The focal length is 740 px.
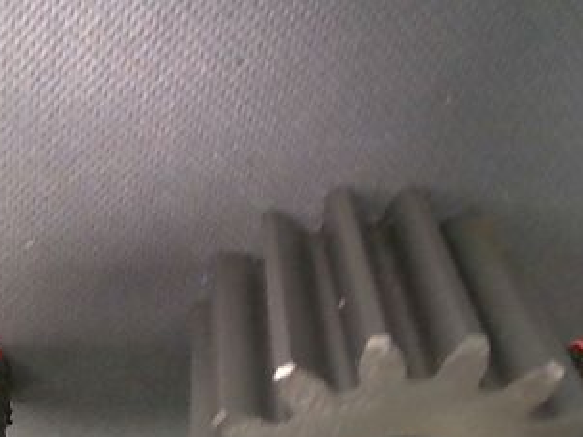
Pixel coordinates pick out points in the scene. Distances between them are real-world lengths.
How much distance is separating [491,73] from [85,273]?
0.05 metres

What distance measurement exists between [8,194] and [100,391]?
0.03 metres

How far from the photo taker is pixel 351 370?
72mm

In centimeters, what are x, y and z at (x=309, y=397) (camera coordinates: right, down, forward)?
(0.2, 1.7, 7.1)

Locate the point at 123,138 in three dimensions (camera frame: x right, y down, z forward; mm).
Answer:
(-19, -9, 80)

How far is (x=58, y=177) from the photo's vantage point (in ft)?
0.27

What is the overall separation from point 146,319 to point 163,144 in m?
0.03

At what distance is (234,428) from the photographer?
0.238ft

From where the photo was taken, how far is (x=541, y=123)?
3.34 inches

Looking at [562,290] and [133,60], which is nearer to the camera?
[133,60]

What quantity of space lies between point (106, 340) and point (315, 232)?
3.1 centimetres

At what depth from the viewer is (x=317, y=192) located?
0.09 metres

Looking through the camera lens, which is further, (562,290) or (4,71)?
(562,290)

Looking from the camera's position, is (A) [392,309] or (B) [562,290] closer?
(A) [392,309]

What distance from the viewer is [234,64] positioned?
7.7cm

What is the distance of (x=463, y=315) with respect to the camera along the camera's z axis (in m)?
0.07

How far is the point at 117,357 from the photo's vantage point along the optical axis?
0.10 m

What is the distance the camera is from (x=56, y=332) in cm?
9.3

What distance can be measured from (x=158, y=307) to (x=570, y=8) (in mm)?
58

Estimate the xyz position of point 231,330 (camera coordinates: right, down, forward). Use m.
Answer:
(-0.007, 0.012, 0.081)

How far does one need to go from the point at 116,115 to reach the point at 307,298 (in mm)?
28
